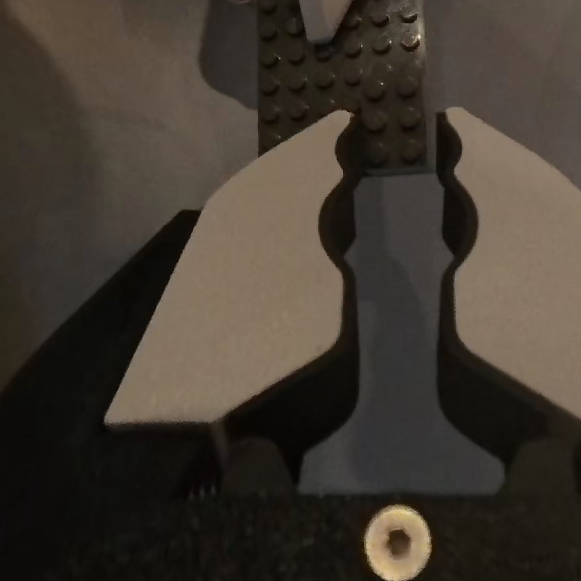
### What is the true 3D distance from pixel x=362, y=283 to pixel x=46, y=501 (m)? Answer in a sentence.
Pixel x=362, y=283 and pixel x=46, y=501 are 0.175 m apart.

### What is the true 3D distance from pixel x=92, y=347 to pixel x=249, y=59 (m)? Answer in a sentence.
Pixel x=92, y=347 and pixel x=249, y=59 are 0.179 m apart.

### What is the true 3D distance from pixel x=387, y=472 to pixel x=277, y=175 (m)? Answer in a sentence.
Pixel x=387, y=472 and pixel x=277, y=175 are 0.165 m apart.

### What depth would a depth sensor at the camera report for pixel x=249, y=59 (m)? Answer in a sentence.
The scene depth at pixel x=249, y=59 is 0.227 m.

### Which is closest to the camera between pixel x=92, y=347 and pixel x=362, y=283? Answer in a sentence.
Between pixel x=92, y=347 and pixel x=362, y=283, the one closer to the camera is pixel x=92, y=347.

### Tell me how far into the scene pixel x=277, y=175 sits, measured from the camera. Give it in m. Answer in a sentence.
From the viewpoint of this photo, pixel x=277, y=175 is 0.104 m away.

